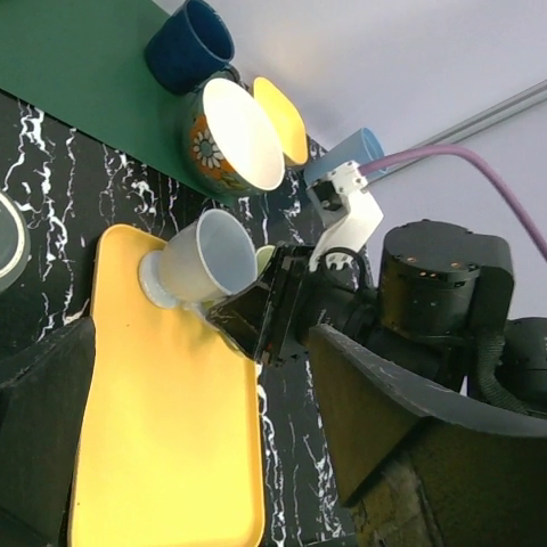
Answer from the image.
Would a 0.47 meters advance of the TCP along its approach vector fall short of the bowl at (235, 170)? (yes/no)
no

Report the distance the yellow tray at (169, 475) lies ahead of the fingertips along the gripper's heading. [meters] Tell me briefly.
It's 0.042 meters.

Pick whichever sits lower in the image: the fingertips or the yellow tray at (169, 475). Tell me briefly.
In the image, the yellow tray at (169, 475) appears lower than the fingertips.

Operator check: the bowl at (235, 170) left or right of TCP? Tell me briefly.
Right.

